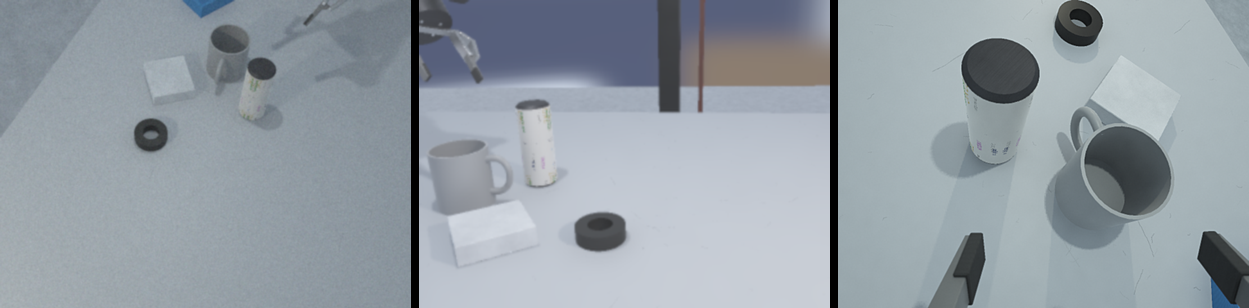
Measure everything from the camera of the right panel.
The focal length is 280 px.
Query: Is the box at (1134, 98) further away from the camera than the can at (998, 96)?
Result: Yes
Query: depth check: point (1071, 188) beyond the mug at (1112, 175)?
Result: No
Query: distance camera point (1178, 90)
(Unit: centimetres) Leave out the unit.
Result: 38.9
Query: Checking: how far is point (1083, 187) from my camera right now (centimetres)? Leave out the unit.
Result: 22.1
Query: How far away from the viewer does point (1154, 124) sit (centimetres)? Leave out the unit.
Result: 32.7
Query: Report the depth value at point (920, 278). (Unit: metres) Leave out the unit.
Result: 0.248
